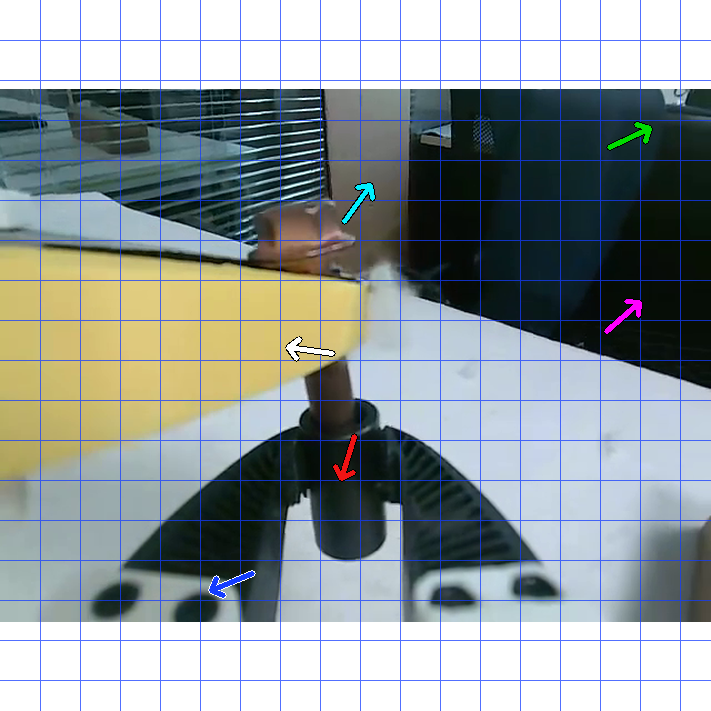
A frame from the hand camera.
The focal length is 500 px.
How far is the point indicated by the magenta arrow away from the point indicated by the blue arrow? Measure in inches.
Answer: 24.8 inches.
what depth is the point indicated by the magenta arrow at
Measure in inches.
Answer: 23.4 inches.
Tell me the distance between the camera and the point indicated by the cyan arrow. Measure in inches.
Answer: 46.7 inches.
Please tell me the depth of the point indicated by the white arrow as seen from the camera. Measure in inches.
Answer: 3.5 inches.
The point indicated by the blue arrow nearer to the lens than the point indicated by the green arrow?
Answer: Yes.
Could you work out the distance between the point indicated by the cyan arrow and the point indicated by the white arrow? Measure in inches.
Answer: 46.0 inches.
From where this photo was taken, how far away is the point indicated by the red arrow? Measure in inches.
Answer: 4.8 inches.
